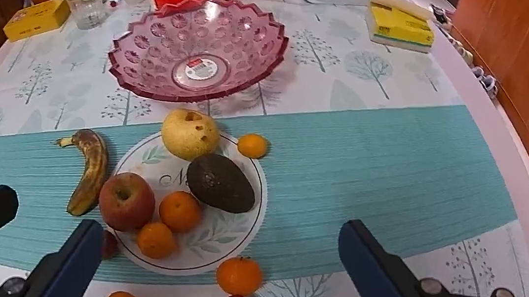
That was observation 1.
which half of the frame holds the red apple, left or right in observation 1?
left
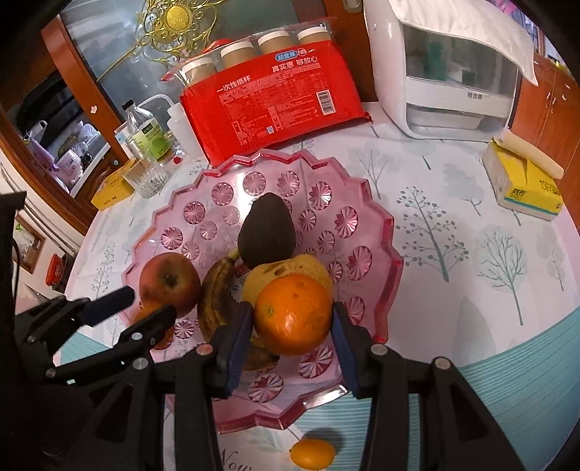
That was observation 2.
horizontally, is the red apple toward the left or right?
left
